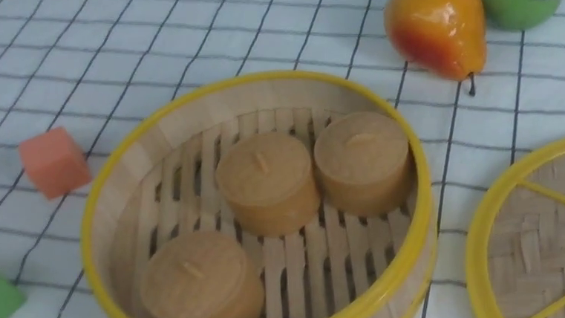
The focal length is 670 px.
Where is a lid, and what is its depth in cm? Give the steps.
Position in the image: (361, 149)
Edge pixels: (316, 159), (405, 136)
Size in pixels = √((405 − 316)² + (159 − 136)²) = 92 px
Real size ≈ 6.0 cm
Distance = focal length × real size ÷ size in pixels = 670 × 6.0 ÷ 92 = 43.7 cm
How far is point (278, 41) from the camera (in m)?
0.63
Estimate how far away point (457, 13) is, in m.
0.52
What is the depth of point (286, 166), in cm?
43.7
